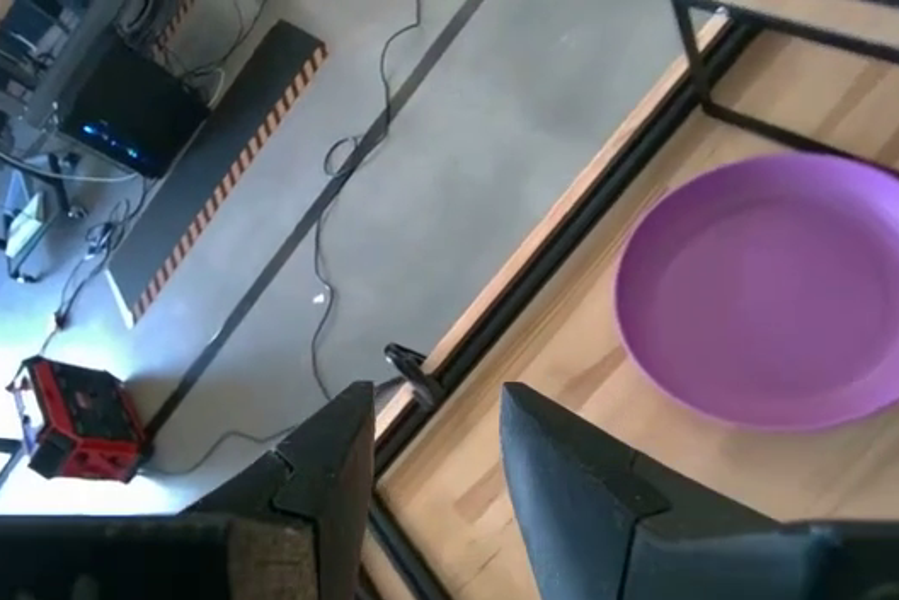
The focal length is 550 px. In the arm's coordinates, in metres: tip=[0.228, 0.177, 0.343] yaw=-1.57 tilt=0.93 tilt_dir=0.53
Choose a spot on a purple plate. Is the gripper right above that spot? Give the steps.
Purple plate: at (777, 270)
Where the gripper would land: (701, 511)
Offset right in the picture ≈ 0.082 m
Offset up in the picture ≈ 0.159 m
Picture right, in the arm's axes = (cos(yaw), sin(yaw)) = (cos(-1.57), sin(-1.57)) = (0.001, -1.000)
Picture up, in the arm's axes = (-sin(yaw), cos(yaw)) = (1.000, 0.001)
Move = offset right * picture right + offset up * picture up = 0.082 * (0.001, -1.000) + 0.159 * (1.000, 0.001) = (0.159, -0.082) m
New position = tip + move = (0.228, 0.177) + (0.159, -0.082) = (0.387, 0.095) m
Length of the move = sqrt(0.159^2 + (-0.082)^2) = 0.179 m
Lined up (within 0.02 m)? 0.179 >= 0.02, so no
